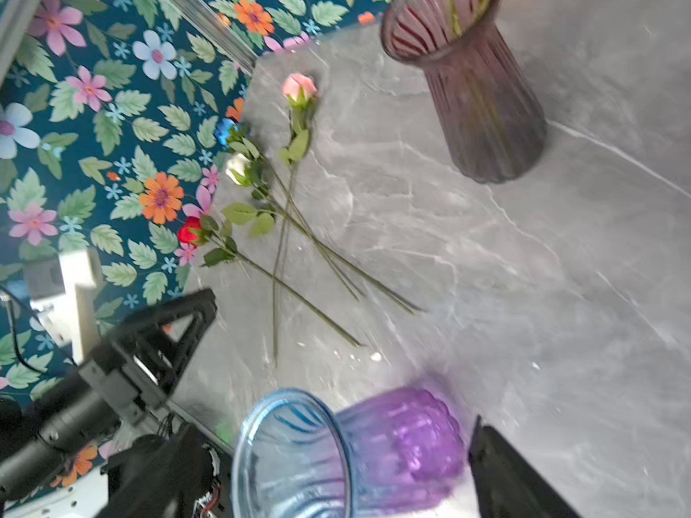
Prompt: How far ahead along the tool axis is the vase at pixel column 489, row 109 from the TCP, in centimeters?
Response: 28.0 centimeters or so.

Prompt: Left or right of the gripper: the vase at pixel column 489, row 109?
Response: Right, as far as I can tell.

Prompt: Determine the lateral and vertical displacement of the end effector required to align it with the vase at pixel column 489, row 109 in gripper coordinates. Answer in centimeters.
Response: It's 14.8 centimeters to the right and 4.9 centimeters up.

